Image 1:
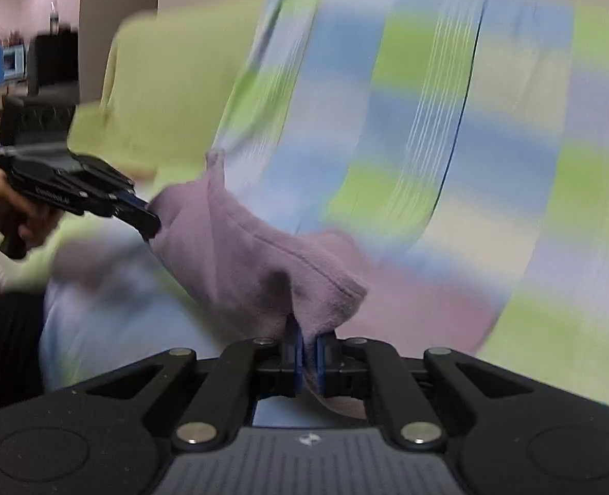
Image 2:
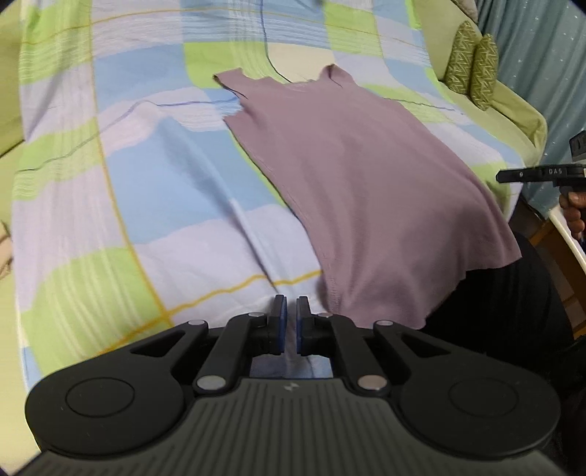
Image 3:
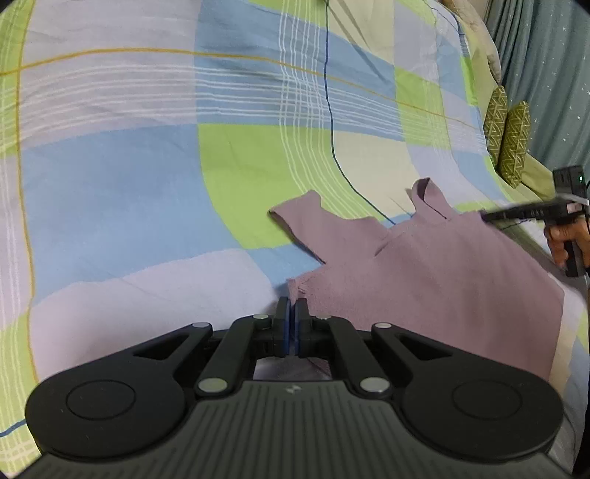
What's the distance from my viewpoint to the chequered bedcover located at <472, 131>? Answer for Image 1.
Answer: about 55.2 cm
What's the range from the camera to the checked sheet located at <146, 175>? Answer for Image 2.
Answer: about 22.7 cm
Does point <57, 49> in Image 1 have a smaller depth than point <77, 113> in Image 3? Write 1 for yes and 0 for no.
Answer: 0
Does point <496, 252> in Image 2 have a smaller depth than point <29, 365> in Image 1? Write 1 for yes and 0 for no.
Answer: 1
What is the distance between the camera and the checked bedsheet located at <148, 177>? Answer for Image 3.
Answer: about 20.7 cm
